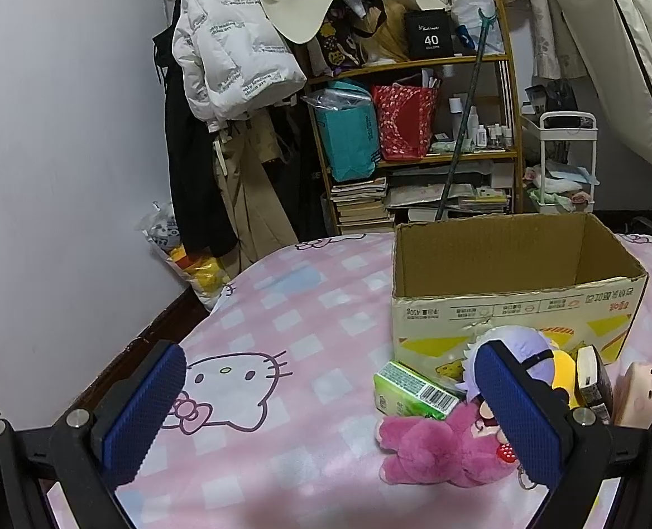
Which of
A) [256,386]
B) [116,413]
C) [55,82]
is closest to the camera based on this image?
[116,413]

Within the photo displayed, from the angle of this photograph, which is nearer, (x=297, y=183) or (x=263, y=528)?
(x=263, y=528)

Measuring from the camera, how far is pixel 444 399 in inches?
9.68

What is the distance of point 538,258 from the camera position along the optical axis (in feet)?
1.18

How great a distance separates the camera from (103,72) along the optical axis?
2.863ft

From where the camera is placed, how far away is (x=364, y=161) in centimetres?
108.6

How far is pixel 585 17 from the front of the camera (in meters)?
0.58

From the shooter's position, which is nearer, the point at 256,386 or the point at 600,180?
the point at 256,386

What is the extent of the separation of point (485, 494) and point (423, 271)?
0.860ft

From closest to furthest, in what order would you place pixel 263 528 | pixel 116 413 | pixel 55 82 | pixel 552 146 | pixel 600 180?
pixel 116 413, pixel 263 528, pixel 55 82, pixel 552 146, pixel 600 180

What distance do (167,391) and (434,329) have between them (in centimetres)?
22.3

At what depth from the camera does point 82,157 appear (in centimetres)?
86.8

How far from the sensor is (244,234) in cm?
119.9

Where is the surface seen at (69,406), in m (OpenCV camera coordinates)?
(-0.830, 0.477, 0.818)

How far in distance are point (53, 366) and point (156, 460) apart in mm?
847

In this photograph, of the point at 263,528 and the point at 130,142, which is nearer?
the point at 263,528

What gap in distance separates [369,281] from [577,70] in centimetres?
116.0

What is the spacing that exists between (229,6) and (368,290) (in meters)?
0.85

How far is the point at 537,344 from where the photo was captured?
20.4 cm

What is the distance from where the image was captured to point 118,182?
100.3cm

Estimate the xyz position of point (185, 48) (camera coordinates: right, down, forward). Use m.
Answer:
(-0.404, -0.603, 0.775)

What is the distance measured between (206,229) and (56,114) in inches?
25.94

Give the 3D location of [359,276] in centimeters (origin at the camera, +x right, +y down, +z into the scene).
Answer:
(5.1, 1.9, 51.7)
